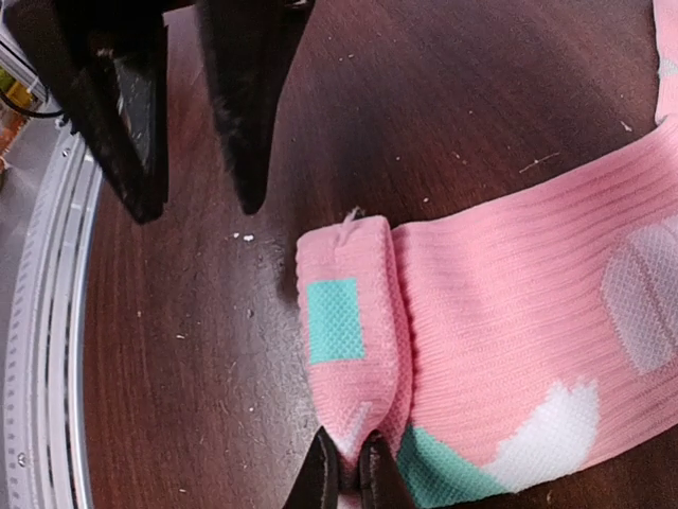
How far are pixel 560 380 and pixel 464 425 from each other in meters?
0.027

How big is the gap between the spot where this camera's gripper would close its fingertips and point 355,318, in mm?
37

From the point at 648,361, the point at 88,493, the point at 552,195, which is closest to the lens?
the point at 648,361

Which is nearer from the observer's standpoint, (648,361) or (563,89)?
(648,361)

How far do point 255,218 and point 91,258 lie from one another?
130 millimetres

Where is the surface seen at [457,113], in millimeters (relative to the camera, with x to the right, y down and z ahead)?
(46, -56, 133)

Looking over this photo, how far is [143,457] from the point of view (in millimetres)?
122

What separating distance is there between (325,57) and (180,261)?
0.132m

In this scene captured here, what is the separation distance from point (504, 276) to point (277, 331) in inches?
3.07

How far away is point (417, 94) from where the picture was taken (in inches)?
5.69

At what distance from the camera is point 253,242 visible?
0.143 metres

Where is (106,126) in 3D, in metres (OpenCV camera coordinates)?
(-0.062, -0.033, 0.076)

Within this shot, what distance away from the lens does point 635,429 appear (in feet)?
0.212

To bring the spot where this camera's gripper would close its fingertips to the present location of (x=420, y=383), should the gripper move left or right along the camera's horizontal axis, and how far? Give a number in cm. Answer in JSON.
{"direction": "right", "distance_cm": 1.8}

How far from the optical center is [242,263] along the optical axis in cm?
14.1

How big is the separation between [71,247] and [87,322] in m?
0.072

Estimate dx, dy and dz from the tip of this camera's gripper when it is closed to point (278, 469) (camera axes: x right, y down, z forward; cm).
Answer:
(-2.4, 1.8, 1.1)

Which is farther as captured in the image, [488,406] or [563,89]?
[563,89]

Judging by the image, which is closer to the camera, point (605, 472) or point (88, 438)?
point (605, 472)

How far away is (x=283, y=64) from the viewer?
0.098 metres

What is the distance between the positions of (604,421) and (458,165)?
0.096 metres

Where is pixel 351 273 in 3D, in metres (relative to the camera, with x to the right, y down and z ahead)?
(0.002, 0.006, 0.098)

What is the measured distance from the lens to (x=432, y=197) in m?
0.123

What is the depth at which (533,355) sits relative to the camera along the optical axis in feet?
0.271

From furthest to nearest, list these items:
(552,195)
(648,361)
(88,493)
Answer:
(88,493)
(552,195)
(648,361)

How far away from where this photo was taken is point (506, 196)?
0.346 ft

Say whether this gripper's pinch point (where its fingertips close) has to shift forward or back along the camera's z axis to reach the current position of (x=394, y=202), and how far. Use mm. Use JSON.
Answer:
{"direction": "forward", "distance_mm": 35}
